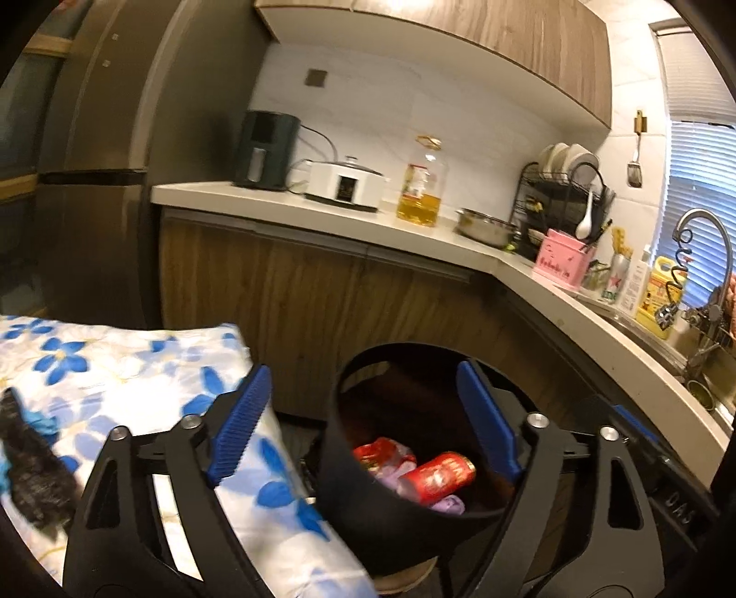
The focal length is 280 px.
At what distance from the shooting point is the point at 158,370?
26.5 centimetres

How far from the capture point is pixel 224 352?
1.109ft

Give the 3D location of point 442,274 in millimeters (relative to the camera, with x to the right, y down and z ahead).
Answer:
(206, -48, 721)

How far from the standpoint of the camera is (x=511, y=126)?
103.9cm

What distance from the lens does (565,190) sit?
862 millimetres

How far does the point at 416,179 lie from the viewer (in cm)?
93.7

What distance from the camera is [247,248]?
67.9 cm

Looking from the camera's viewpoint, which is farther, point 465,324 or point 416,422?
point 465,324

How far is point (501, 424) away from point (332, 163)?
3.003 ft

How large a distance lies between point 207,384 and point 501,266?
0.664m

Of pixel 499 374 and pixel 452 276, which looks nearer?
pixel 499 374

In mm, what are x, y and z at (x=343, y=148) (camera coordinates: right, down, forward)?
(-89, -615, 1079)

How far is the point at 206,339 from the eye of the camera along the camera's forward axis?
0.354 metres

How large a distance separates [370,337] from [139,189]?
776 mm

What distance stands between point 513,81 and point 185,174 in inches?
50.98

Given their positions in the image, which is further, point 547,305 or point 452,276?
point 452,276

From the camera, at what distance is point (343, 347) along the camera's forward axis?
79.2 centimetres

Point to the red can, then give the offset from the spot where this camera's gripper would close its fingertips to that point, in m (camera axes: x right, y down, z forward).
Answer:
(437, 476), offset (0.090, 0.192, 0.154)
